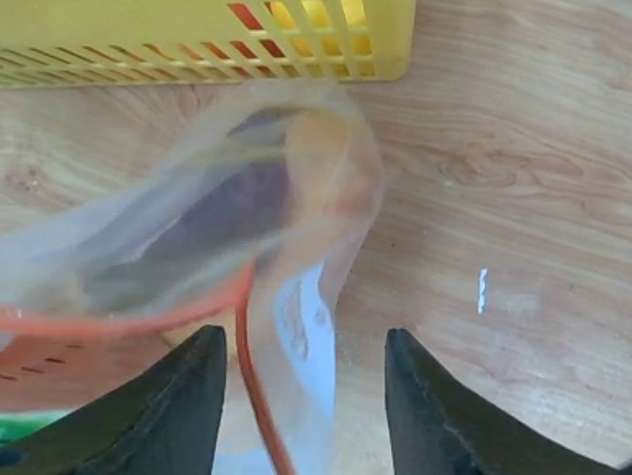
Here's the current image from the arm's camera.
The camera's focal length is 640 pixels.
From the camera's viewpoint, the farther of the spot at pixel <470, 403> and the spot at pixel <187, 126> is the spot at pixel <187, 126>.
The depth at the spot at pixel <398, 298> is 15.1 inches.
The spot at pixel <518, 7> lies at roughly 15.0 inches from the camera.
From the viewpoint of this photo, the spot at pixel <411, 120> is 15.4 inches away.
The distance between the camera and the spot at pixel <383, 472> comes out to 14.9 inches.
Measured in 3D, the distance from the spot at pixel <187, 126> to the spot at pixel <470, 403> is 14.0 inches.
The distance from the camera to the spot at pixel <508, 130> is 14.9 inches.
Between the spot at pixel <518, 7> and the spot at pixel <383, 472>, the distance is 11.5 inches.
